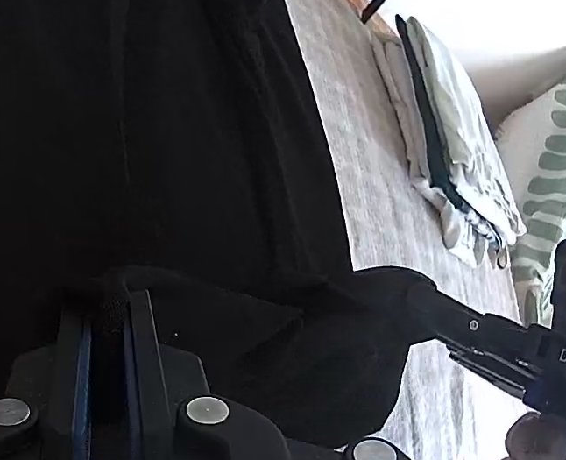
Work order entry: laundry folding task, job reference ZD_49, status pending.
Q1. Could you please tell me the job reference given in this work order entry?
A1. ZD_49

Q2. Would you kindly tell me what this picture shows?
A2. A close-up view shows black grippers at a large dark cloth spread over a pale surface, with a pile of other fabric items and a green-and-white patterned item in the background.

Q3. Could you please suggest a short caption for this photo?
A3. Robot grippers handle a piece of black fabric on a light-coloured surface.

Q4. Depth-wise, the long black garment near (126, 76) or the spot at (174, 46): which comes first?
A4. the long black garment near (126, 76)

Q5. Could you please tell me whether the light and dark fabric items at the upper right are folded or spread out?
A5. They are folded and stacked in a pile.

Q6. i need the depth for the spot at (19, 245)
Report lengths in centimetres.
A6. 14.5 cm

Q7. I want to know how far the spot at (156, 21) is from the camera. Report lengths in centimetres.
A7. 23.7 cm

